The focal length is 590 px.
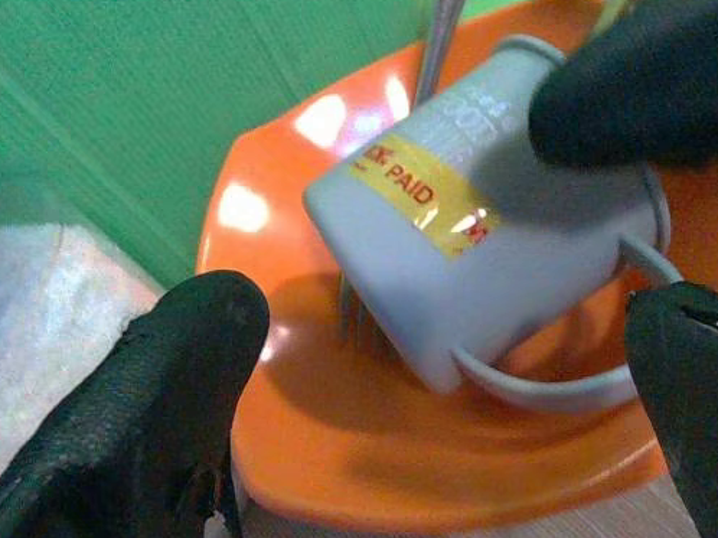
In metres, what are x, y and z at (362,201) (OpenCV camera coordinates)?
(0.001, -0.020, 0.171)

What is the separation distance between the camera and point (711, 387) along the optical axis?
7.1 centimetres

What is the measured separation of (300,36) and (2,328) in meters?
0.167

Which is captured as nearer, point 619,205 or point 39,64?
point 619,205

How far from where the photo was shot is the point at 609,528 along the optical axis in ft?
0.555

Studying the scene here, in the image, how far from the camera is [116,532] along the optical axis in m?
0.063

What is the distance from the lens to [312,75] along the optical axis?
27.1cm

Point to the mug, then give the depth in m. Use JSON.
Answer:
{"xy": [489, 204], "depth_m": 0.161}

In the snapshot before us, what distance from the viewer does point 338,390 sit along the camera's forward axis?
19.2 centimetres

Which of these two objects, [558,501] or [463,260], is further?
[463,260]

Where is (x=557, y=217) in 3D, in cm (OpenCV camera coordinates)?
(5.5, -1.4, 15.9)

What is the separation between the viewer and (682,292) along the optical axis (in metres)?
0.085

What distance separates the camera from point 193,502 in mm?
76

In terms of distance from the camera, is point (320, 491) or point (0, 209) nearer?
point (320, 491)

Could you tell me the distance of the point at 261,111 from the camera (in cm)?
26.6

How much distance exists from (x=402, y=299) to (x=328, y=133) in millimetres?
120

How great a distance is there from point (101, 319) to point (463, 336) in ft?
0.360

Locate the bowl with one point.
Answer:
(408, 479)
